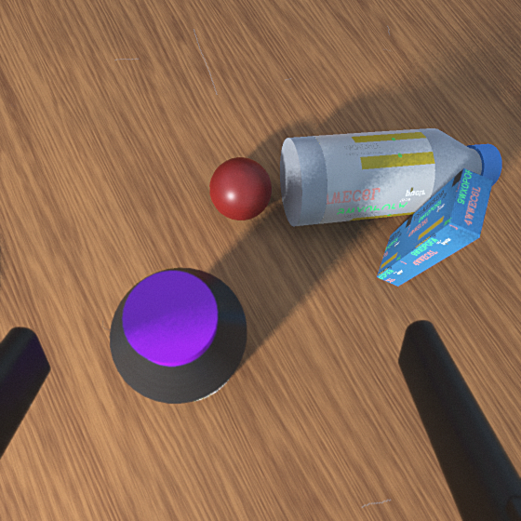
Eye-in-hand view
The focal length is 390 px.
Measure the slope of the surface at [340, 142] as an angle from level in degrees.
22
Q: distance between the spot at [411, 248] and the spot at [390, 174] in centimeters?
4.6
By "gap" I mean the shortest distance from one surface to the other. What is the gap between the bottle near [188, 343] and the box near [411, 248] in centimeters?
10.3
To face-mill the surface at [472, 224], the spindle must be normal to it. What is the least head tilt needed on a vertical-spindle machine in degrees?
0
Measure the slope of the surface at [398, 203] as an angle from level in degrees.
70
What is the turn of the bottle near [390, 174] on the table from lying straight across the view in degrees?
9
